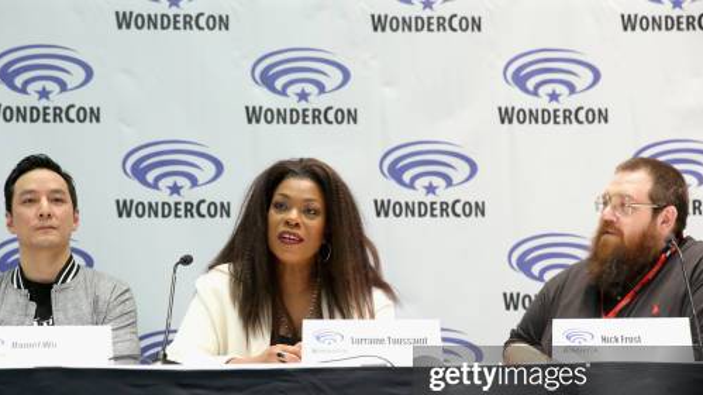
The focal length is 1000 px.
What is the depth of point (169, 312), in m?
3.251
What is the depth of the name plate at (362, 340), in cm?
281.2
